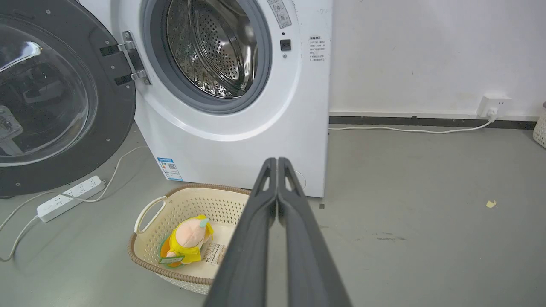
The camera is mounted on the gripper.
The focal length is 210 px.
The camera's distance to the point at (486, 36) comes out to 29 inches.
The camera sees the point at (110, 66) at a depth of 20 inches.
The picture puts the point at (225, 114) at a depth of 23 inches.
Comparing the point at (474, 263) with the point at (283, 10), the object at greater depth is the point at (474, 263).
The range from the camera to the point at (180, 175) is 31 inches.
